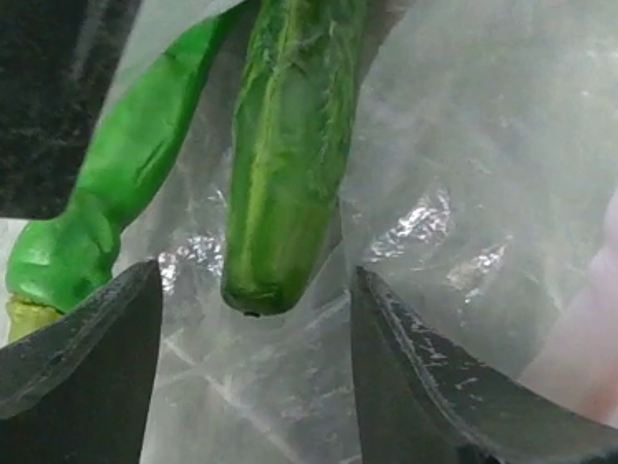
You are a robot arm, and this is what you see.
Range to pixel 58,347? -> 9.6cm
State how much farther from the camera pixel 534,156 is than pixel 68,272. -> 2.7cm
Now find how far pixel 58,347 is from pixel 186,365. -> 8.9cm
